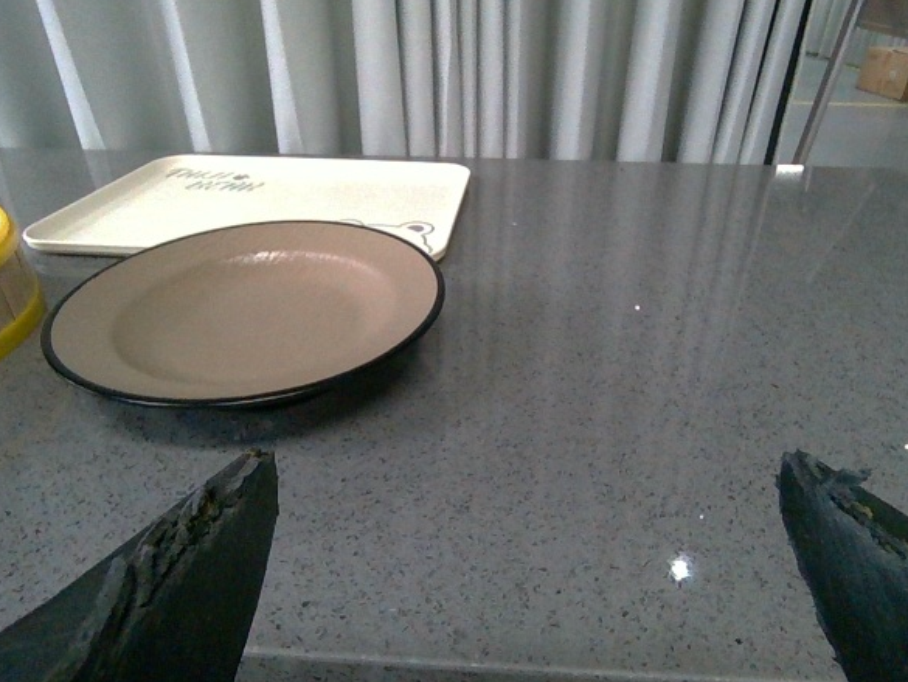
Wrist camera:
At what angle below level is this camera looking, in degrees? about 32 deg
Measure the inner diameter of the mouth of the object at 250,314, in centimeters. about 20.4 centimetres
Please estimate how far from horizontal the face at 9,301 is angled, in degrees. about 89 deg
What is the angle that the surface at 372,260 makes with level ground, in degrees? about 34 deg
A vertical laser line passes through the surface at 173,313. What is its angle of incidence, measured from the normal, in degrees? about 27 deg
